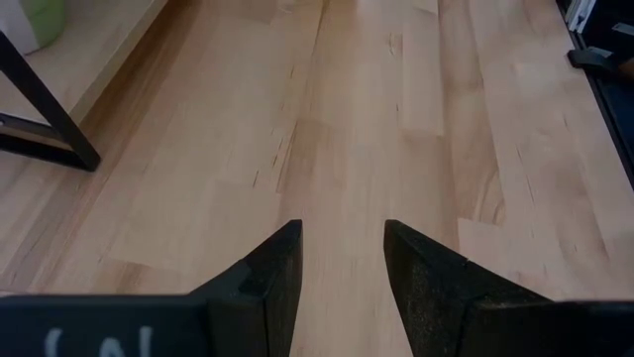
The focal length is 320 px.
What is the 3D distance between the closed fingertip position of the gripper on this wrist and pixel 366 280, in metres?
0.117

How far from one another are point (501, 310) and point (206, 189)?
0.658 feet

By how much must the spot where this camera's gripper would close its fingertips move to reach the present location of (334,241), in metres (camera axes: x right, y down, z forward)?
(0.000, 0.022, 0.113)

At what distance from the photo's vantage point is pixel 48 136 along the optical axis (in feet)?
0.582

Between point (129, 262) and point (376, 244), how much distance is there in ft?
0.520

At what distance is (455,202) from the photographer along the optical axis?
0.259 metres

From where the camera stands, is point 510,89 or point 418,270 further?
point 510,89

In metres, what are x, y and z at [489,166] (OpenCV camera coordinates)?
(0.153, -0.014, 0.286)

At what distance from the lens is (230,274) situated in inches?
2.67

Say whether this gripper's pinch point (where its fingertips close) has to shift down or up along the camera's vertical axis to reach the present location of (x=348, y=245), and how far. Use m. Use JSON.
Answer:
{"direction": "down", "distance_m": 0.025}

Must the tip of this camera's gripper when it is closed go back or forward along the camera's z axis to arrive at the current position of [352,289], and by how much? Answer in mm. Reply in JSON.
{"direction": "forward", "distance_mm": 100}

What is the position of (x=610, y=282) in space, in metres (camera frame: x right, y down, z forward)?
(0.234, 0.080, 0.255)

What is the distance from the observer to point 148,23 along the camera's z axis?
0.744 ft

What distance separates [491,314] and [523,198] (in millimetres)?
269

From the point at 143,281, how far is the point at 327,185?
13.4 cm

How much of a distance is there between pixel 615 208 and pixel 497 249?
146mm

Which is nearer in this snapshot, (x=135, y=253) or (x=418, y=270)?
(x=418, y=270)

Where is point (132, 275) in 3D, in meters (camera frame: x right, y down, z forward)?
(-0.109, 0.055, 0.186)

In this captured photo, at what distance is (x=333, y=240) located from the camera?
22.3 cm

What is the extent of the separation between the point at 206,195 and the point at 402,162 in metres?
0.156

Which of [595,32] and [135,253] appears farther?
[595,32]

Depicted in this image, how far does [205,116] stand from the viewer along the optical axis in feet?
0.809

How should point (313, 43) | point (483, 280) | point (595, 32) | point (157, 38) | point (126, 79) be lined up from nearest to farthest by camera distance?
point (483, 280), point (126, 79), point (157, 38), point (313, 43), point (595, 32)

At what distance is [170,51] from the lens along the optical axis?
270 mm

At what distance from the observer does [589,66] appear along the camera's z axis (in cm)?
38.9

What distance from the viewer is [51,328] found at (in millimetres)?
34

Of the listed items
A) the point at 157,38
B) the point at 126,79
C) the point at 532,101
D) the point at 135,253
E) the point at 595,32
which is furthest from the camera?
the point at 595,32
